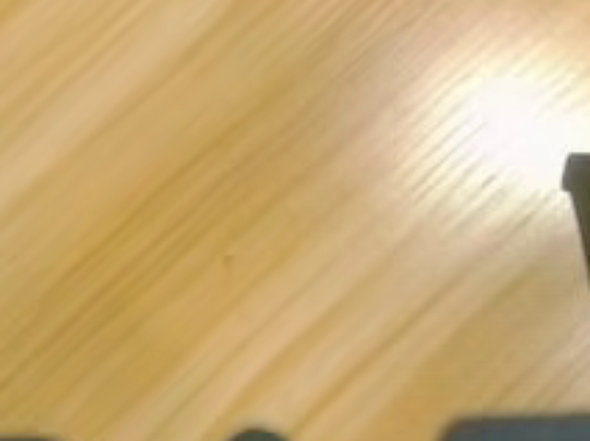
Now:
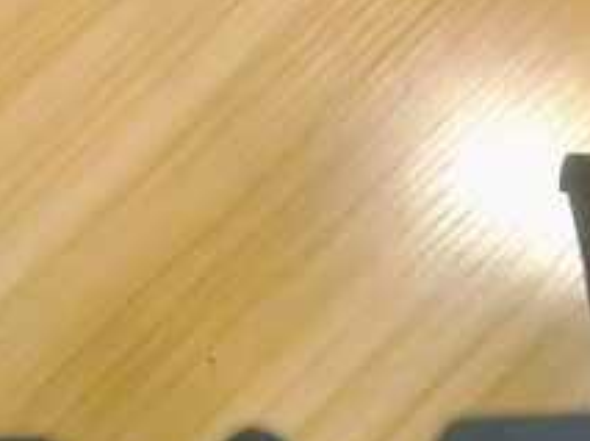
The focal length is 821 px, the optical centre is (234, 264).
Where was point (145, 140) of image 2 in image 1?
[167, 40]
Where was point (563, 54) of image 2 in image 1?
out of view
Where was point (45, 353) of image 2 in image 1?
[63, 246]
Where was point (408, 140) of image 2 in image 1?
[425, 51]
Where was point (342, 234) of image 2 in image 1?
[356, 141]
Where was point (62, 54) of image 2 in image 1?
out of view
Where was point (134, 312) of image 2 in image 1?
[151, 209]
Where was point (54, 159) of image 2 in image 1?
[76, 56]
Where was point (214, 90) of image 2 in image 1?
out of view
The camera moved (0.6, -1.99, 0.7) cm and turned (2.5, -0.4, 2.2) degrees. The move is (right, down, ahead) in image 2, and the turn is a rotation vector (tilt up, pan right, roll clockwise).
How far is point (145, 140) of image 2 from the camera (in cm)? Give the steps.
In image 1: (167, 40)
Lens distortion: small
With the camera's turn undone = (167, 40) rotated by (-2.5, 0.4, -2.2) degrees = (166, 81)
Disparity in y = 81 - 140 = -59 px
Pixels from centre = 81 - 264 = -183 px
Depth = (focal length × move down - pixels from centre × move ahead) / disparity = (821 × (-1.99) - (-183) × 0.7) / (-59) = (-1633.79 - (-128.1)) / (-59) = -1505.69 / (-59) = 25.5 cm
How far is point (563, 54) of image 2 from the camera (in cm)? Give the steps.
In image 1: out of view, so can't triangulate
Depth by eye ≈ 26.6 cm
